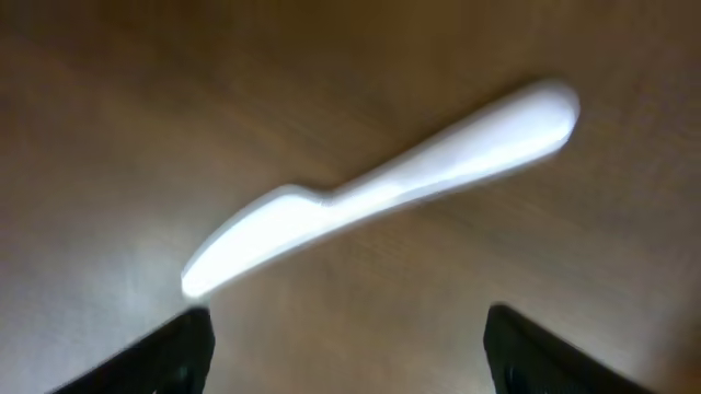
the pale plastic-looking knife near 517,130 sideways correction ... Right: 2.4 inches
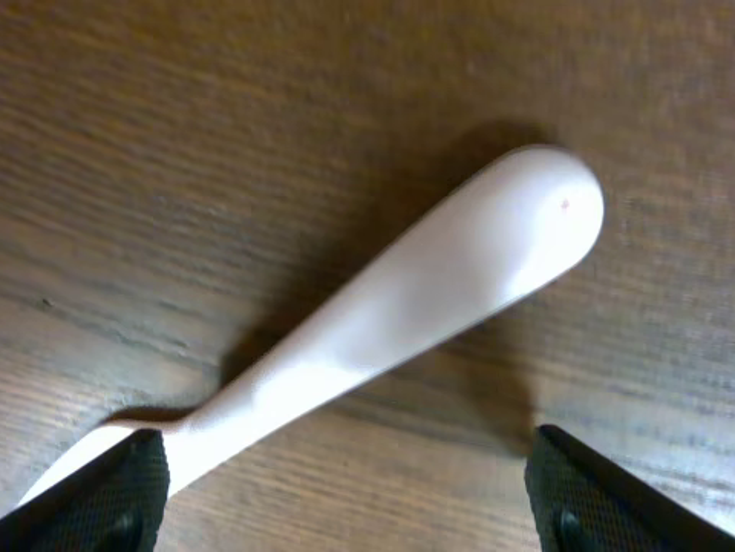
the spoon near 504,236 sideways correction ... Right: 1.0 inches
